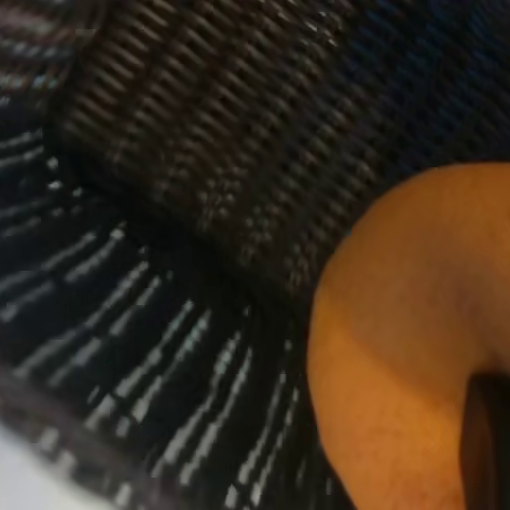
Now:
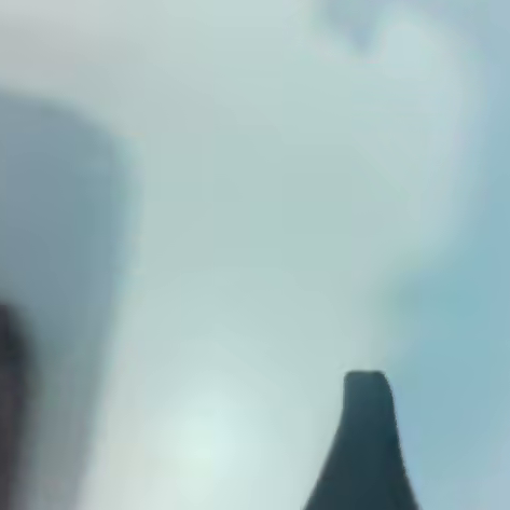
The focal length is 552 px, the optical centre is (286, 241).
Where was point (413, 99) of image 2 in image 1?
out of view
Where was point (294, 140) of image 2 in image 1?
out of view
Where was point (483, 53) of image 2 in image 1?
out of view
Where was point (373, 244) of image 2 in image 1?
out of view
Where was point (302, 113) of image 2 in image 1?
out of view
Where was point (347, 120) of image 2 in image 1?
out of view
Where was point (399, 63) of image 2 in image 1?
out of view
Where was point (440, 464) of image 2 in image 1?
out of view
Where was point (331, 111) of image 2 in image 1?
out of view
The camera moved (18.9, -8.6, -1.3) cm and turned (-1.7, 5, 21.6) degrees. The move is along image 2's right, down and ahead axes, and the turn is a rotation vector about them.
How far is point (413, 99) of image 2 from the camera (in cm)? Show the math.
In image 1: out of view, so can't triangulate
Depth ≈ 28.9 cm
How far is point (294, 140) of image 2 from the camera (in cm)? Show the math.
In image 1: out of view, so can't triangulate
Depth ≈ 28.8 cm
